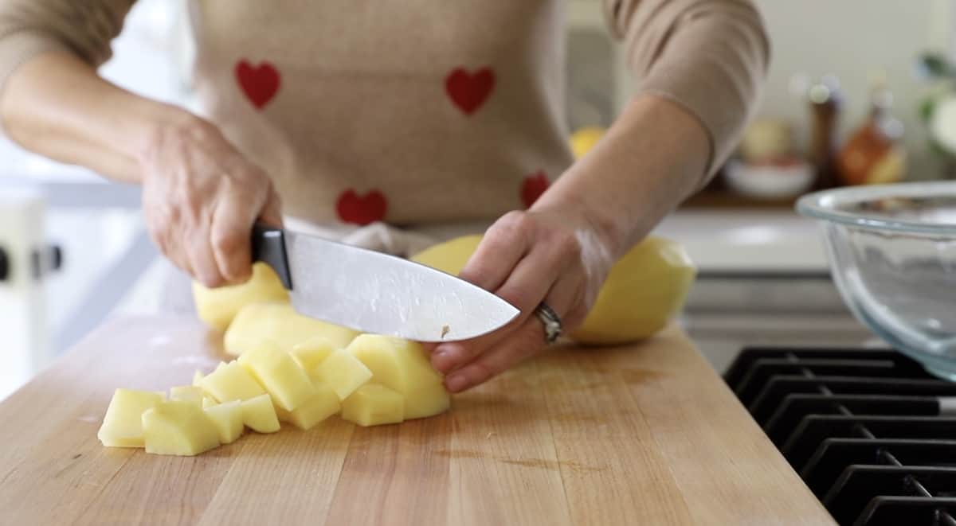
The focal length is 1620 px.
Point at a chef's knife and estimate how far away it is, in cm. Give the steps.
Pixel: (377, 290)
Edge pixels: (252, 254), (507, 323)
Apparent size = √((507 - 252)² + (323 - 254)²) = 264 px
Actual size ≈ 17.0 cm
Depth = focal length × actual size / apparent size = 1620 × 17.0 / 264 = 104.3 cm
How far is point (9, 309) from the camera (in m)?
1.53
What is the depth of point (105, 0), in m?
1.26
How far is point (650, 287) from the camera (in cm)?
115.5
